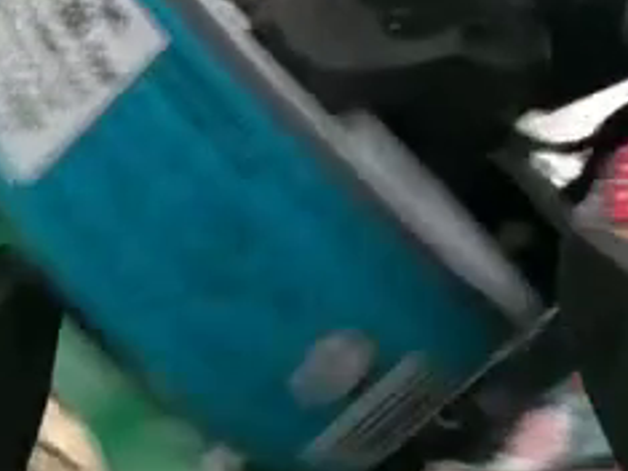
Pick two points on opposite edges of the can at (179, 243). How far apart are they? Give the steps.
True size: about 3.3 cm
Edge pixels: (97, 331), (313, 101)
Size in pixels = sqrt((313 - 97)^2 + (331 - 101)^2) = 316 px
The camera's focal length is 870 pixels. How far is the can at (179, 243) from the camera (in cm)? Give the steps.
Depth = focal length * true size / size in pixels = 870 * 3.3 / 316 = 9.1 cm
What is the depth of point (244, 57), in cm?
8.6
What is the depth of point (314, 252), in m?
0.087
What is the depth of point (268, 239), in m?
0.086
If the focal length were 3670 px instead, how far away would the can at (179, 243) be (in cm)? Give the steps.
Depth = focal length * true size / size in pixels = 3670 * 3.3 / 316 = 38.3 cm
